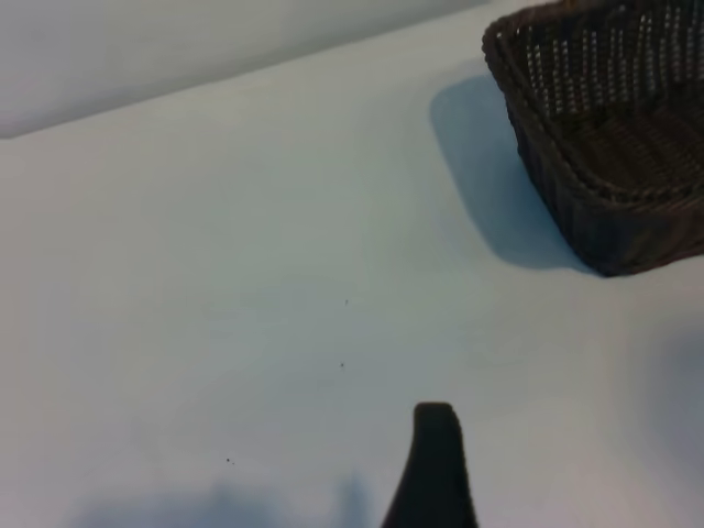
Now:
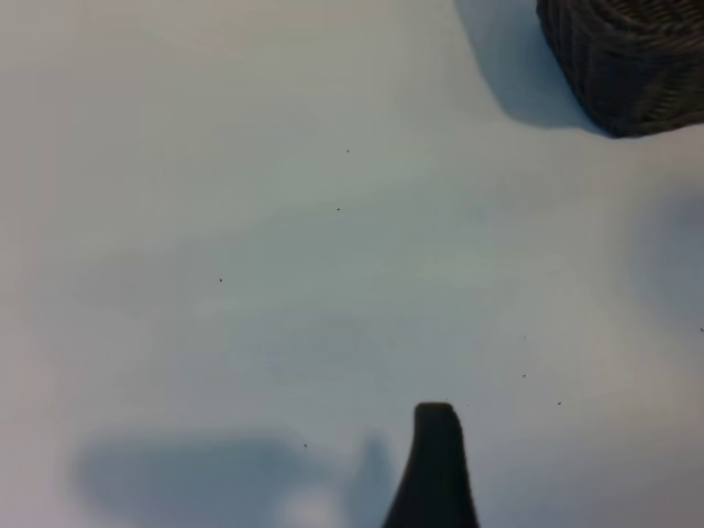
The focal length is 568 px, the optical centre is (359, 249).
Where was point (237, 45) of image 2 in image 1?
[228, 194]
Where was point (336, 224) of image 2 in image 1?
[339, 388]
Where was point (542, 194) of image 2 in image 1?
[542, 342]
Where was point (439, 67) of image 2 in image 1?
[428, 208]
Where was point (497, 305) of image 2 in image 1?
[509, 471]
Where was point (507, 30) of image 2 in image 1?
[490, 165]
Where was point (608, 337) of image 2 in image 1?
[623, 502]
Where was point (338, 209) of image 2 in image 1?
[340, 370]
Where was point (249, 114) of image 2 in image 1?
[244, 269]
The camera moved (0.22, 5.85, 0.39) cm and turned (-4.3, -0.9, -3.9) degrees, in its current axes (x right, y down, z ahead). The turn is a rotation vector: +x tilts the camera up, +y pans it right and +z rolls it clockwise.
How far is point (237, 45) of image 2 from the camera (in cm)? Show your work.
In image 1: (228, 194)
Lens distortion: small
Corrected for the turn = (228, 194) rotated by (4.3, 0.9, 3.9) degrees = (242, 142)
Disparity in y = 142 - 45 = 97 px
Pixels from centre = 142 - 249 = -107 px
Depth = (focal length * move down - pixels from centre * move ahead) / disparity = (568 * 5.85 - (-107) * 0.39) / 97 = (3322.8 - (-41.73)) / 97 = 3364.53 / 97 = 34.7 cm
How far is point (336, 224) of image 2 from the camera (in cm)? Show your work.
In image 1: (339, 388)
Lens distortion: small
Corrected for the turn = (339, 388) rotated by (4.3, 0.9, 3.9) degrees = (340, 342)
Disparity in y = 342 - 224 = 118 px
Pixels from centre = 342 - 249 = 93 px
Depth = (focal length * move down - pixels from centre * move ahead) / disparity = (568 * 5.85 - 93 * 0.39) / 118 = (3322.8 - 36.27) / 118 = 3286.53 / 118 = 27.9 cm
